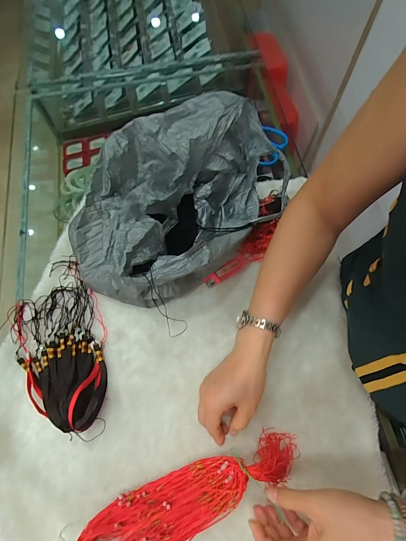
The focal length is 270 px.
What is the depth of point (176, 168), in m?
0.328
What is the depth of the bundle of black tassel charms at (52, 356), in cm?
40.5
